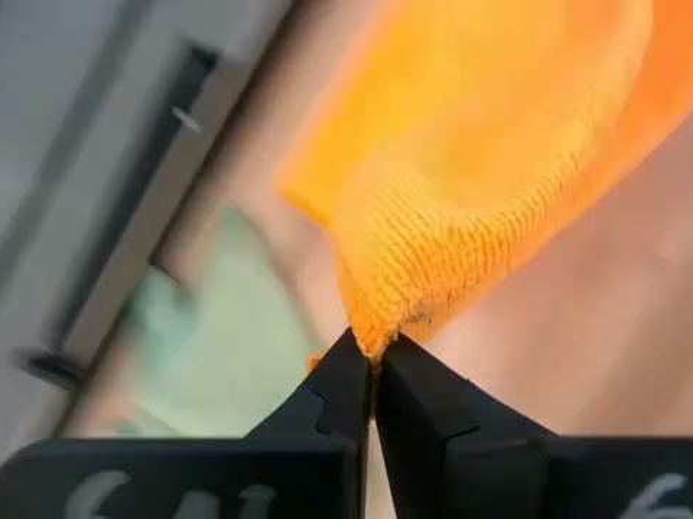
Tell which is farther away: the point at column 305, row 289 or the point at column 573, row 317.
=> I think the point at column 305, row 289.
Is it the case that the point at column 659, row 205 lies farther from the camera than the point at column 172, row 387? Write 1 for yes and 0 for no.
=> 0
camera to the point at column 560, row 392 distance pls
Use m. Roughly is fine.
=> Around 0.28 m.
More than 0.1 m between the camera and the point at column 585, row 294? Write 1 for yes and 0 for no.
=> 1
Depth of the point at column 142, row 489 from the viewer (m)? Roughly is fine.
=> Looks like 0.03 m.
